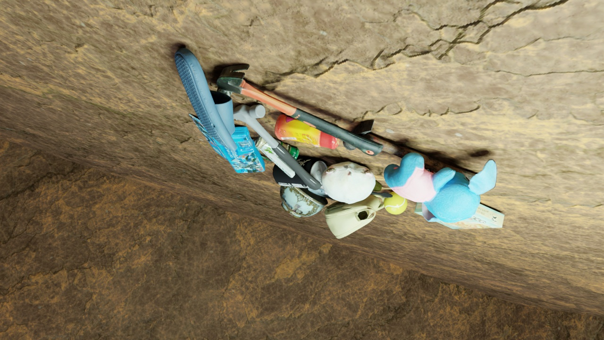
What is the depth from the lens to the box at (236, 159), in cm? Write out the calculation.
Edges: (189, 114), (264, 170)
Physical size parallel to the image plane ≈ 25.7 cm
Apparent size = √((264 - 189)² + (170 - 114)²) = 94 px
Focal length ≈ 430 px
Distance from the camera = focal length · physical size / apparent size = 430 · 25.7 / 94 = 117.6 cm
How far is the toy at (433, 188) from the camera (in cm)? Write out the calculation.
Edges: (383, 174), (495, 184)
Physical size parallel to the image plane ≈ 22.3 cm
Apparent size = √((495 - 383)² + (184 - 174)²) = 112 px
Distance from the camera = focal length · physical size / apparent size = 430 · 22.3 / 112 = 85.6 cm
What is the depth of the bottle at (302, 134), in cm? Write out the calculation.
Edges: (275, 122), (336, 147)
Physical size parallel to the image plane ≈ 13.8 cm
Apparent size = √((336 - 275)² + (147 - 122)²) = 66 px
Distance from the camera = focal length · physical size / apparent size = 430 · 13.8 / 66 = 89.9 cm
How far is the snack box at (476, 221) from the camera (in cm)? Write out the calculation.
Edges: (416, 213), (504, 214)
Physical size parallel to the image plane ≈ 24.1 cm
Apparent size = √((504 - 416)² + (214 - 213)²) = 88 px
Distance from the camera = focal length · physical size / apparent size = 430 · 24.1 / 88 = 117.8 cm
